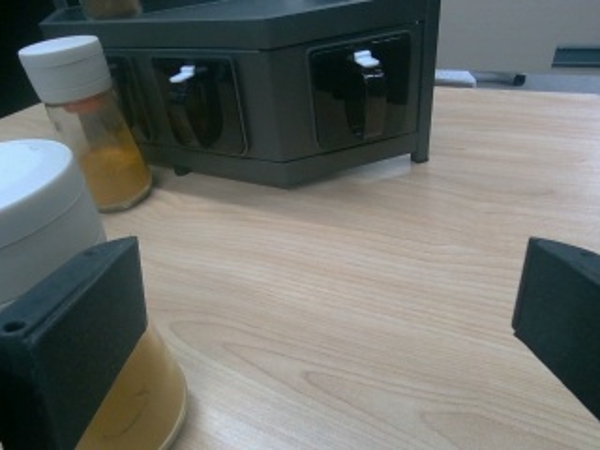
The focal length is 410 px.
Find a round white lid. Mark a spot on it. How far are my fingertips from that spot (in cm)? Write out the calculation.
Where the fingertips would meet: at (324, 249), depth ~ 11.2 cm
Round white lid: at (64, 62), depth ~ 31.1 cm
Forward = object depth - fingertip depth = 31.1 - 11.2 = 19.9 cm
Right of the fingertips ~ -18.3 cm
Down from the fingertips ~ -13.1 cm
Straight-line distance = sqrt(forward**2 + right**2 + down**2) = sqrt(19.9**2 + (-18.3)**2 + (-13.1)**2) = 30.0 cm
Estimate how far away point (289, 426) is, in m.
0.204
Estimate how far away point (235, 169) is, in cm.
40.0
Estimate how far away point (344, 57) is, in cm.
32.6
